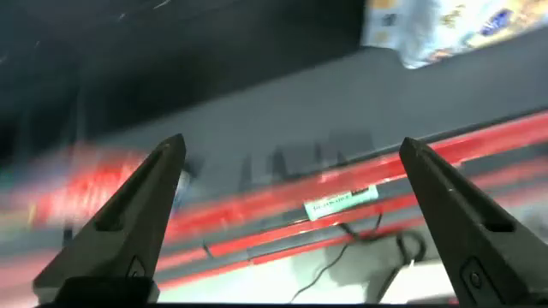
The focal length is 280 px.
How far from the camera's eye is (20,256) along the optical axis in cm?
37.4

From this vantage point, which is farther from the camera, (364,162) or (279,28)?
(279,28)

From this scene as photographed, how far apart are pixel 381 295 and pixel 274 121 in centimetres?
98.3

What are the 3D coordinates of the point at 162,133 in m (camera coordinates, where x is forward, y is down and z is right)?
(0.394, -0.038, -0.158)

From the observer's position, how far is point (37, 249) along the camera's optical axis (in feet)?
1.218

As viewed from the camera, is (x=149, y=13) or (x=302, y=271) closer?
(x=149, y=13)

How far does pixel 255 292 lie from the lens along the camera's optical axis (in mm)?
1163

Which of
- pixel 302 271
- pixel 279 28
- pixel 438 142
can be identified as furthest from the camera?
pixel 302 271

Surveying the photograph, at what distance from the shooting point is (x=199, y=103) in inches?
15.67

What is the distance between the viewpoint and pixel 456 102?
323 millimetres

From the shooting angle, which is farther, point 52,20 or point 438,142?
point 52,20

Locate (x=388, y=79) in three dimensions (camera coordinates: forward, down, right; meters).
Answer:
(0.350, -0.100, 0.141)

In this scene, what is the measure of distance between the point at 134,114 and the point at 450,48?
41.8cm

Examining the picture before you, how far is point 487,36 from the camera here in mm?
297

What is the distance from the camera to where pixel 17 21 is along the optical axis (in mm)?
407

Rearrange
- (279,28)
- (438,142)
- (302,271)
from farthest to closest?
(302,271) → (279,28) → (438,142)

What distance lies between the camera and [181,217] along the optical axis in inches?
13.70

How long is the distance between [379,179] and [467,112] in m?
0.121

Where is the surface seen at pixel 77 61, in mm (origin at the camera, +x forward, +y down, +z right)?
(475, -168, -335)

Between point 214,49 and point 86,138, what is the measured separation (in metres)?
0.235

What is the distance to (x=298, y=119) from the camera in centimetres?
35.7

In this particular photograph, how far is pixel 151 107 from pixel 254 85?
15.9cm

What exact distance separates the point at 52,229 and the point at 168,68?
276mm
